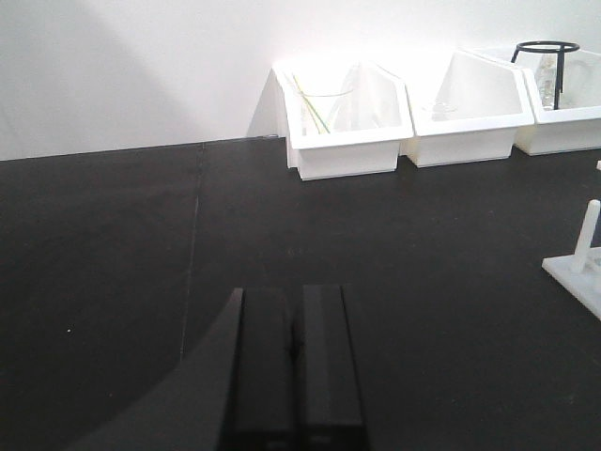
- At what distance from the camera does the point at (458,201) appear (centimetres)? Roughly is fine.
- 55 cm
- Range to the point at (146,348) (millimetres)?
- 362 mm
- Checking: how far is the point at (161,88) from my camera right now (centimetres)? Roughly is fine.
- 76 cm
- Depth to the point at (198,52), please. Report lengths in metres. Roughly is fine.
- 0.74 m
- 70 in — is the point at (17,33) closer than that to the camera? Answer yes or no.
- yes
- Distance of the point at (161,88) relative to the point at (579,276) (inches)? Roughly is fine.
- 25 in
